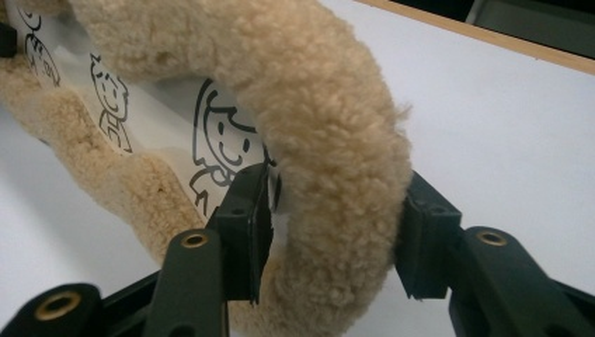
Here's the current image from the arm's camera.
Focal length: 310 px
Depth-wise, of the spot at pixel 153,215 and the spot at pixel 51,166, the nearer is the spot at pixel 153,215.
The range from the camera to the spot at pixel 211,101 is 4 in.
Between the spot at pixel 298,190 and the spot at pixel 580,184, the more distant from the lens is the spot at pixel 580,184.
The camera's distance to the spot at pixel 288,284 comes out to 3 in.
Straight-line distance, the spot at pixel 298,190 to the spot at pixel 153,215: 3 in.
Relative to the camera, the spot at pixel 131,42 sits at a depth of 3 in.
